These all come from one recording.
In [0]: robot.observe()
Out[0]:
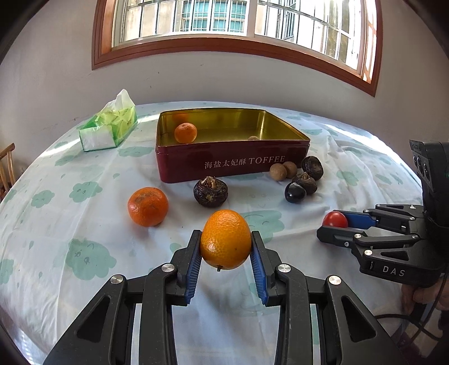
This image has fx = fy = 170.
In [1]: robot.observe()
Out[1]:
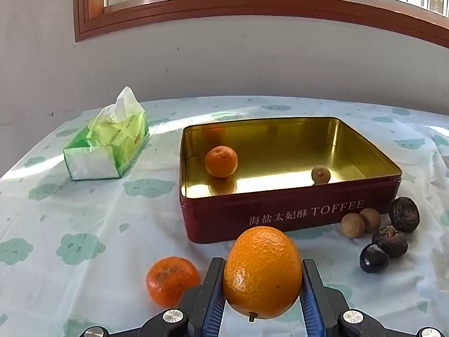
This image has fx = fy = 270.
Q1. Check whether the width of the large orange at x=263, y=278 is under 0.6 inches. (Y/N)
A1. N.

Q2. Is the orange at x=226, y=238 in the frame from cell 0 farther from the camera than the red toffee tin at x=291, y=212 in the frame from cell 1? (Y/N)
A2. N.

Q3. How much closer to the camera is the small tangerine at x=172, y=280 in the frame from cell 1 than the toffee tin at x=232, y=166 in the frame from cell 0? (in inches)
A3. 2.1 inches.

